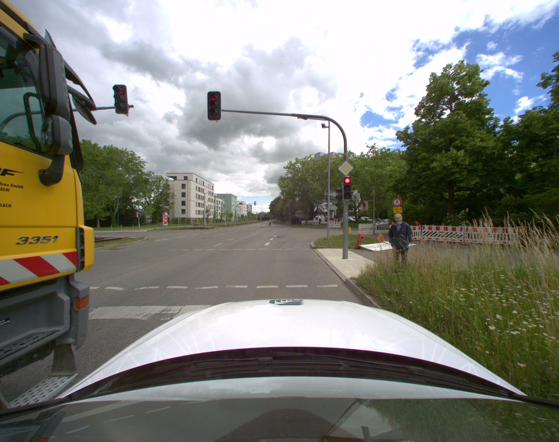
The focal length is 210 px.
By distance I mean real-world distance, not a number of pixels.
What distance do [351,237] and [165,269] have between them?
12.8m

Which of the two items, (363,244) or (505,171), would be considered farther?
(505,171)

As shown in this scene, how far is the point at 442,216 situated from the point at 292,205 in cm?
4367

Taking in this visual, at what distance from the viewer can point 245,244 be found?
43.4 ft

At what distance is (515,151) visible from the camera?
444 inches

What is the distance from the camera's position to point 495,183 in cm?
1228

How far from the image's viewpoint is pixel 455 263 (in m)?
3.63

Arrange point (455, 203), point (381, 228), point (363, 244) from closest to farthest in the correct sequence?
point (363, 244)
point (455, 203)
point (381, 228)

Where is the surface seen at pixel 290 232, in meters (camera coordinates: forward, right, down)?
(24.07, 0.85, 1.50)

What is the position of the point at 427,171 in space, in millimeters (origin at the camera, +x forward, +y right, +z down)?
(13968, 9617, -3152)

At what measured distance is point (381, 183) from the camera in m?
32.2

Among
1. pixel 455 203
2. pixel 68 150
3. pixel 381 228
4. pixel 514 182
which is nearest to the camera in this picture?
pixel 68 150

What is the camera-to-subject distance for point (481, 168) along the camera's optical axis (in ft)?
42.1

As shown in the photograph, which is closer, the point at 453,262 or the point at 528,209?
the point at 453,262

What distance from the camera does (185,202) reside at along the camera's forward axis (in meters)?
71.4

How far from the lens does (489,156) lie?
12683mm

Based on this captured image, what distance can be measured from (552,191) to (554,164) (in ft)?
4.43

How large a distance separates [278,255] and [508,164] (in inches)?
562

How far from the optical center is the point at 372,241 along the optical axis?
1352 centimetres

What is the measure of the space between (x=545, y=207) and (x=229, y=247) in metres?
16.6

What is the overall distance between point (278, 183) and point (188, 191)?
4143 cm

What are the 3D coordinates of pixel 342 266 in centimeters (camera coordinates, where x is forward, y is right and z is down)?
(662, 187, 145)
